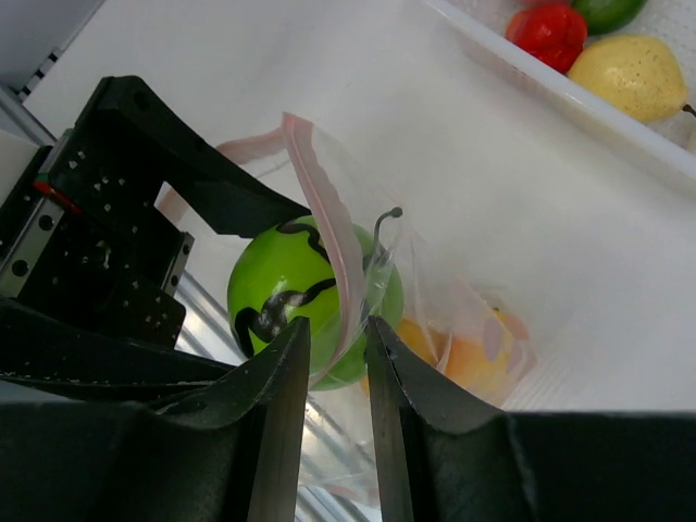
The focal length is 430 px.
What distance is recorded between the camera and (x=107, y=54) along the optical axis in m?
0.541

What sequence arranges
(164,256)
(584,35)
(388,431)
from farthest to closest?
1. (584,35)
2. (164,256)
3. (388,431)

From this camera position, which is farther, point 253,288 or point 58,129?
point 58,129

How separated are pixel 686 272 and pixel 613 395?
0.126 metres

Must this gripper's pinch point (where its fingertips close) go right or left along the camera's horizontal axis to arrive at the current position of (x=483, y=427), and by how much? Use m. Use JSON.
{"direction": "right", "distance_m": 0.016}

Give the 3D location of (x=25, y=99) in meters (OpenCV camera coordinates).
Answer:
(-0.438, -0.224, 0.572)

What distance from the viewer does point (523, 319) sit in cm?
39.5

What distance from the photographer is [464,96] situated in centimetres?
43.5

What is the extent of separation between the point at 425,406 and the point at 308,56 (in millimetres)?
484

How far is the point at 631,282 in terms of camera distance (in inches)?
14.97

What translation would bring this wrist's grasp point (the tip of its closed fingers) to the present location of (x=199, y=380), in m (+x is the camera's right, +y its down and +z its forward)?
(-0.057, 0.027, 0.023)

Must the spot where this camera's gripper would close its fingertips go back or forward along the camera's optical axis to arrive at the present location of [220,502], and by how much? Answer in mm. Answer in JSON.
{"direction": "back", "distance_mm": 94}

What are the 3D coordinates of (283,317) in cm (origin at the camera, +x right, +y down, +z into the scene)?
(-2.6, 2.1, 17.0)

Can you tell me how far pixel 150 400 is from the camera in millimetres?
165

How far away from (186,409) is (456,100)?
0.436 metres

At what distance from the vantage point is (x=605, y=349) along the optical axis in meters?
0.377

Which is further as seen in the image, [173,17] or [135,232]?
[173,17]

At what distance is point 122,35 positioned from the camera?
1.772ft

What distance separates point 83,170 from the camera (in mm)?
172

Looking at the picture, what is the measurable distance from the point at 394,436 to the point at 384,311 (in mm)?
116

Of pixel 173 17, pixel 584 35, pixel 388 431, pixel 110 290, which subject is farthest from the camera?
pixel 173 17

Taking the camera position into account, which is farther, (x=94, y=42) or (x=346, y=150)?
(x=94, y=42)

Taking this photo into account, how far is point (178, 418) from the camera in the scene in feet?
0.217

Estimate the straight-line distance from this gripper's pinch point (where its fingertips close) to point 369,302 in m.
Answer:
0.031

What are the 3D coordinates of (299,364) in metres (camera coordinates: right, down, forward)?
(-0.013, 0.027, 0.115)

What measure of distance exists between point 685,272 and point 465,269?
0.619 feet

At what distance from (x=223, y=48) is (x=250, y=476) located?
54.8 centimetres
